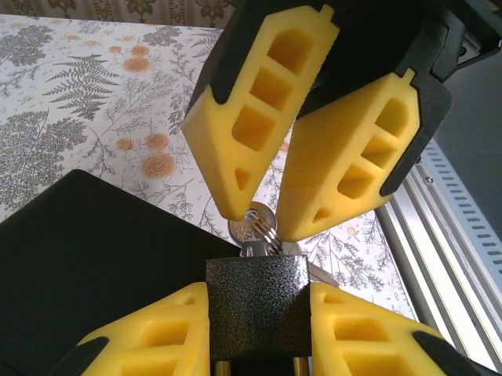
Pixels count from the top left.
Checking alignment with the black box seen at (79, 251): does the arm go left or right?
left
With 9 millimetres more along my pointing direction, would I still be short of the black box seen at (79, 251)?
yes
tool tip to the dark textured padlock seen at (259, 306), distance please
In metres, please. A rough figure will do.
~0.01 metres
